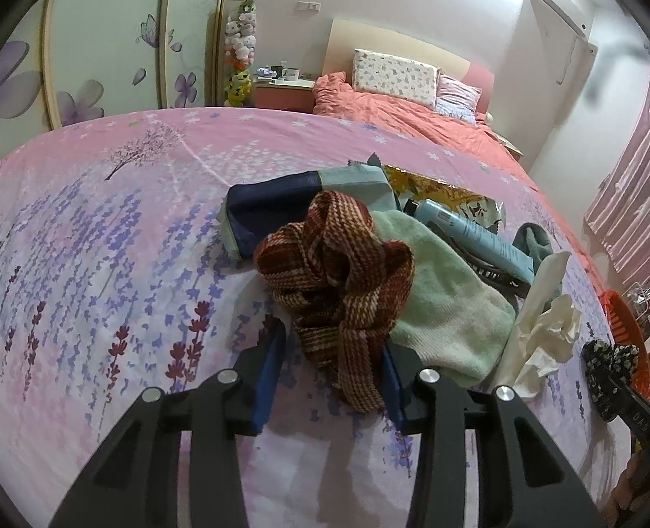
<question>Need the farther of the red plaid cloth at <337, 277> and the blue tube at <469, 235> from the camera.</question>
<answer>The blue tube</answer>
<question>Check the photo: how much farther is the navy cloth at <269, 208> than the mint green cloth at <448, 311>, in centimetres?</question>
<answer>2.1 centimeters</answer>
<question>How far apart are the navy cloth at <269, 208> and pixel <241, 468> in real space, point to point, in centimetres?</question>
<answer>13.8 centimeters</answer>
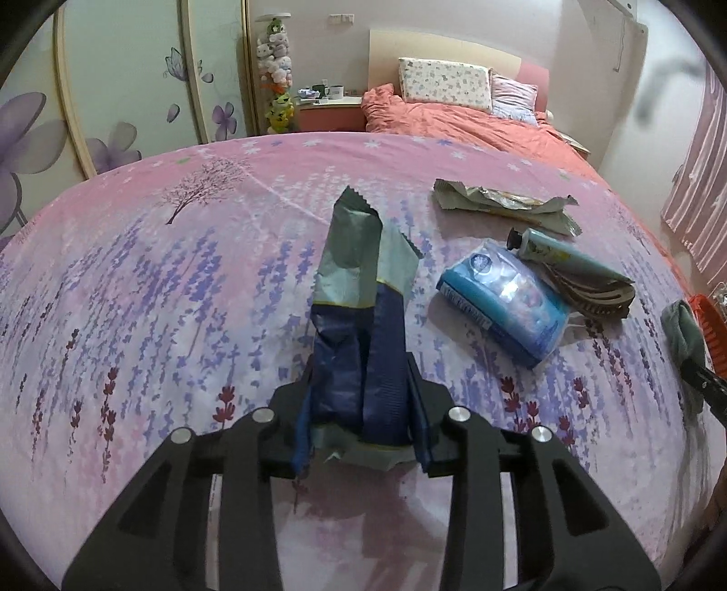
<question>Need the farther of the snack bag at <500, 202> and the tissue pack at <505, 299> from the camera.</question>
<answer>The snack bag</answer>
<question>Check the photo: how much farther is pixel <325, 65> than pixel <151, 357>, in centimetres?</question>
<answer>139.2 centimeters</answer>
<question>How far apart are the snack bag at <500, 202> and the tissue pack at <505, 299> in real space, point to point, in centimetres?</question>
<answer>11.4 centimeters</answer>
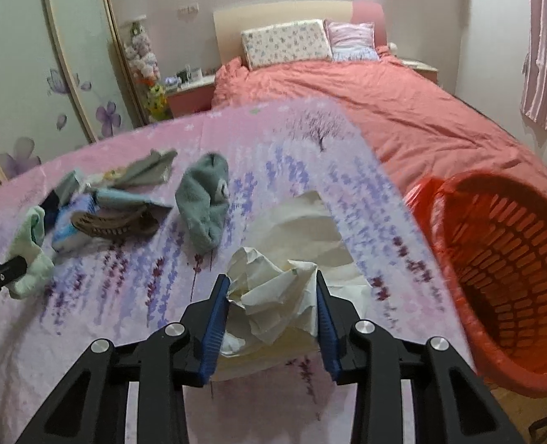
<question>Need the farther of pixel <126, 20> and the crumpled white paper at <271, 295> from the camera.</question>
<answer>Pixel <126, 20></answer>
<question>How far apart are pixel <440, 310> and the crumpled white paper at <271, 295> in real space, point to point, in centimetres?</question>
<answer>13.0 centimeters</answer>
